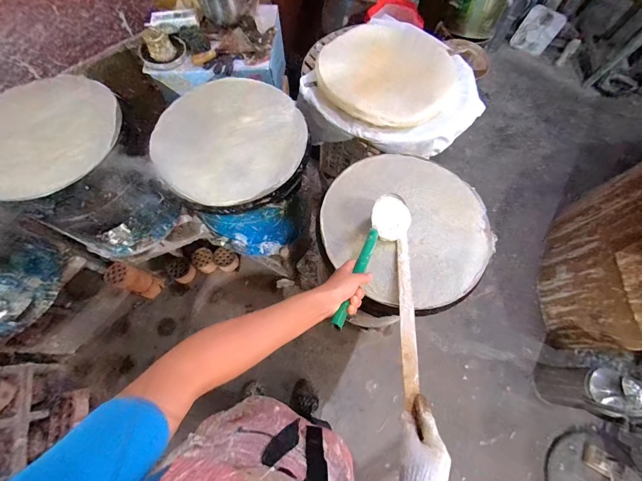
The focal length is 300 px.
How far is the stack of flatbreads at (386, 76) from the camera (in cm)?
80.1
